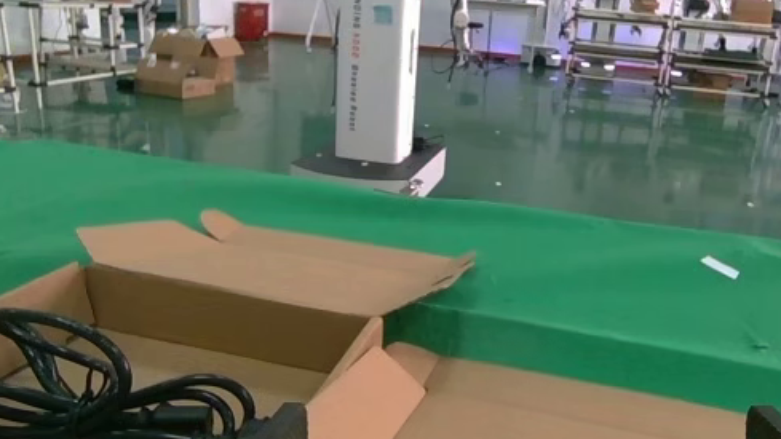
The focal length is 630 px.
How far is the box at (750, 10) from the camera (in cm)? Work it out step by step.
True span: about 33.9 cm
Edges: (732, 9), (772, 13)
Apparent span = sqrt((772 - 732)^2 + (13 - 9)^2) = 40 px
Distance = focal length * true span / apparent span = 630 * 33.9 / 40 = 533.9 cm
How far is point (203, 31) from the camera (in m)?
5.18
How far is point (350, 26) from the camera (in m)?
2.52
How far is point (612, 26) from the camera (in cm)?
587.1
